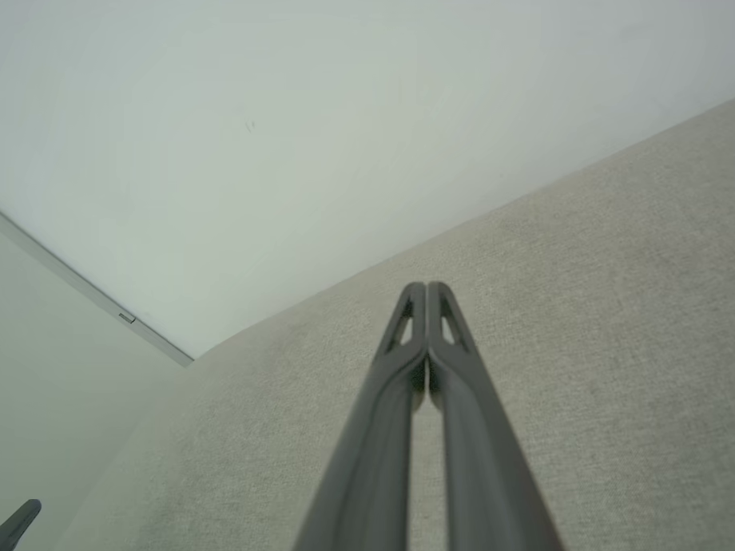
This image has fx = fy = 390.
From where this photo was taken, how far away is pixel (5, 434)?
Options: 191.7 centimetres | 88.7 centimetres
88.7 centimetres
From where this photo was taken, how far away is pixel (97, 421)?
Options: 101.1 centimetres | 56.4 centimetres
101.1 centimetres
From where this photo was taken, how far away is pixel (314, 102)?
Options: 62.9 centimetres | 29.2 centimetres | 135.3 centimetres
62.9 centimetres
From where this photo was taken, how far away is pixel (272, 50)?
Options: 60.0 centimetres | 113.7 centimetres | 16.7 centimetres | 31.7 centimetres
60.0 centimetres
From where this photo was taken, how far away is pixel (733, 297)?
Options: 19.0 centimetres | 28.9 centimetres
19.0 centimetres
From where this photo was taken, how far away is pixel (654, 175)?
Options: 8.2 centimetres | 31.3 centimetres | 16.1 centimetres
31.3 centimetres
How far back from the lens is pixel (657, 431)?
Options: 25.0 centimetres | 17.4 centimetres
17.4 centimetres
